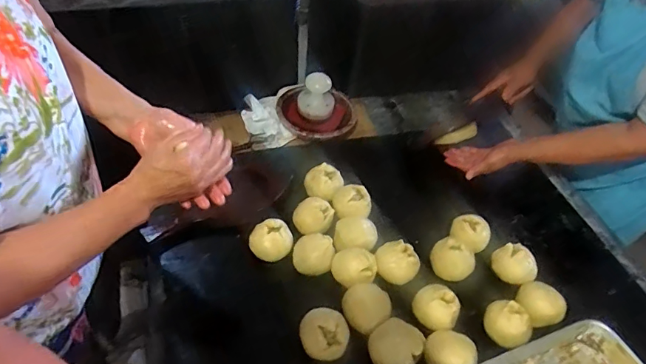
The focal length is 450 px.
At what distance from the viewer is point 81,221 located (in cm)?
50.1

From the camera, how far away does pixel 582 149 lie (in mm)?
876

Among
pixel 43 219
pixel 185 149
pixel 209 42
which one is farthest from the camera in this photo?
pixel 209 42

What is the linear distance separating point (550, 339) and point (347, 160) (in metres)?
0.510

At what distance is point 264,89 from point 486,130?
0.582 meters

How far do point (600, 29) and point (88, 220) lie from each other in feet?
3.040

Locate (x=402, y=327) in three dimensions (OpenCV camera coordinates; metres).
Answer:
(0.122, 0.224, 0.696)

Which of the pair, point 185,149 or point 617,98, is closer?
point 185,149

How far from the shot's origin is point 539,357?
714 mm

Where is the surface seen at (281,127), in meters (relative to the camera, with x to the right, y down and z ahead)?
(-0.095, -0.126, 1.045)

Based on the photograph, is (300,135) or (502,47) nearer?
(300,135)

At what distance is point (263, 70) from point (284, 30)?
10.7 centimetres

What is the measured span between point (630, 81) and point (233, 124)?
837mm

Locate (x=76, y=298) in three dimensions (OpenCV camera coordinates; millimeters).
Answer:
(-340, 160, 623)

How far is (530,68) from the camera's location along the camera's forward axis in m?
1.019

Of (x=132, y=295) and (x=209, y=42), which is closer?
(x=209, y=42)

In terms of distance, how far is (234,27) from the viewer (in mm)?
1006

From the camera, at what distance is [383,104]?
120.6cm

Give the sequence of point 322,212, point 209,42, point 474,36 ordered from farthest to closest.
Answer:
1. point 474,36
2. point 209,42
3. point 322,212

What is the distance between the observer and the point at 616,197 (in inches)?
40.20

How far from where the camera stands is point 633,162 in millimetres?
961

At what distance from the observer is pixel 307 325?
2.249 ft

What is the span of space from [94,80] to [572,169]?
995 mm
